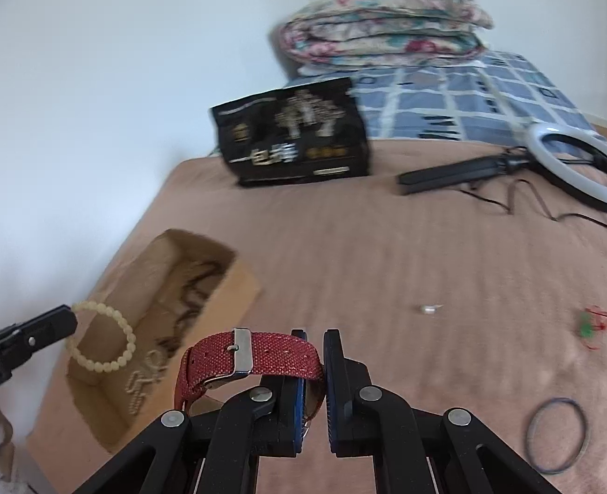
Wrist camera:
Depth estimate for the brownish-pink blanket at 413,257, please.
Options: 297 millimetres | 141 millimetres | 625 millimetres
297 millimetres
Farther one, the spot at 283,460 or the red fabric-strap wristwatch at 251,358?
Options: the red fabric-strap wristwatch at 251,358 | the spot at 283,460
the spot at 283,460
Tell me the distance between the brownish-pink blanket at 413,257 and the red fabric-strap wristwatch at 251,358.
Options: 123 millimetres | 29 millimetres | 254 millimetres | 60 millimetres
254 millimetres
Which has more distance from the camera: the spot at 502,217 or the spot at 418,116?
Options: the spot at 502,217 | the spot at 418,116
the spot at 418,116
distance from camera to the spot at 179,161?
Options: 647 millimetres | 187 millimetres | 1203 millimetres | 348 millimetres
647 millimetres
